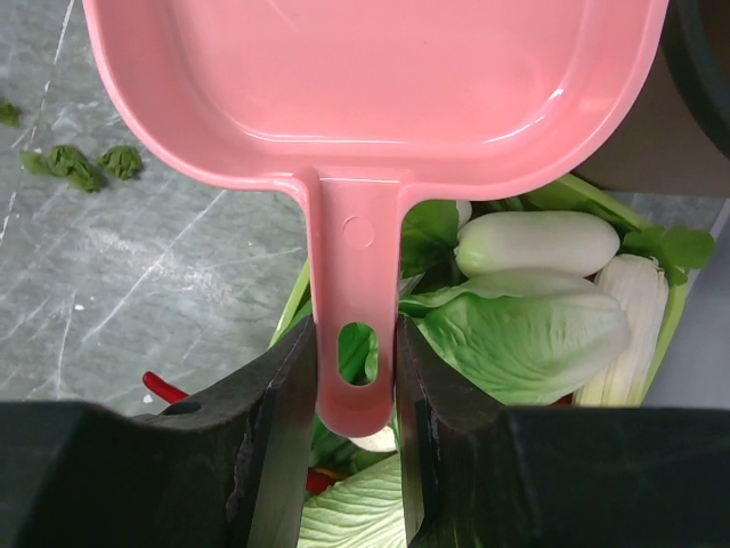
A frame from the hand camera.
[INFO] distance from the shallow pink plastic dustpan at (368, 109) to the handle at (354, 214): 0.033 m
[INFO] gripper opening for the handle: 0.024 m
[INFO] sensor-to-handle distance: 0.122 m
